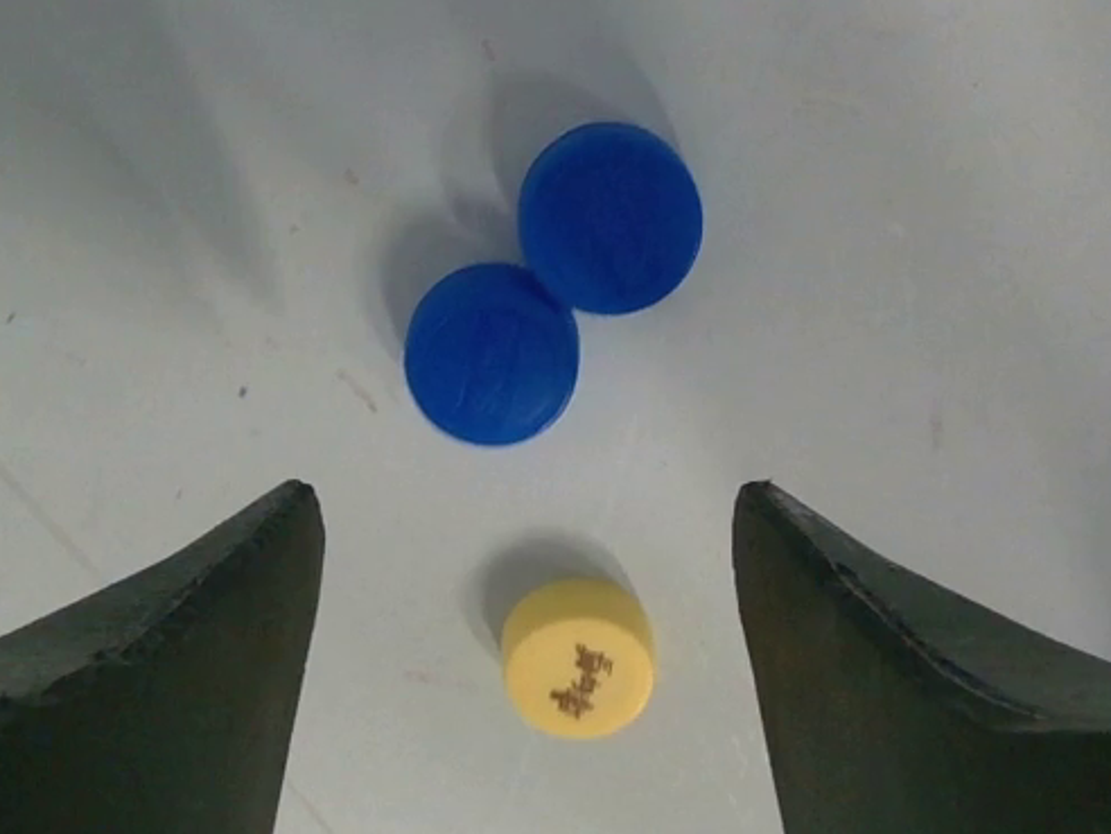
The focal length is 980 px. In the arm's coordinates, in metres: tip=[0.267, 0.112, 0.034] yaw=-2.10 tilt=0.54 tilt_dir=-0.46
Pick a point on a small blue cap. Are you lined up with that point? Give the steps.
Small blue cap: pixel (491, 355)
Where the gripper would land: (531, 453)
Gap right in the image ≈ -0.007 m
Gap up in the image ≈ 0.017 m
Image right, in the arm's axes = (cos(yaw), sin(yaw)) = (cos(-2.10), sin(-2.10)) = (-0.505, -0.863)
Image up, in the arm's axes = (-sin(yaw), cos(yaw)) = (0.863, -0.505)
Move = gap right × image right + gap up × image up = -0.007 × (-0.505, -0.863) + 0.017 × (0.863, -0.505) = (0.018, -0.003) m
Goal = tip + move = (0.267, 0.112) + (0.018, -0.003) = (0.285, 0.109) m
Length of the move = √(0.018² + (-0.003)²) = 0.018 m
Lined up (within 0.02 m)? 0.018 < 0.02, so yes
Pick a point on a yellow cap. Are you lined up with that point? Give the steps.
Yellow cap: pixel (579, 638)
Where the gripper would land: (531, 453)
Gap right in the image ≈ 0.008 m
Gap up in the image ≈ -0.038 m
Image right, in the arm's axes = (cos(yaw), sin(yaw)) = (cos(-2.10), sin(-2.10)) = (-0.505, -0.863)
Image up, in the arm's axes = (-sin(yaw), cos(yaw)) = (0.863, -0.505)
Move = gap right × image right + gap up × image up = 0.008 × (-0.505, -0.863) + (-0.038) × (0.863, -0.505) = (-0.037, 0.012) m
Goal = tip + move = (0.267, 0.112) + (-0.037, 0.012) = (0.230, 0.124) m
Length of the move = √((-0.037)² + 0.012²) = 0.039 m
Lined up (within 0.02 m)? 0.039 ≥ 0.02, so no
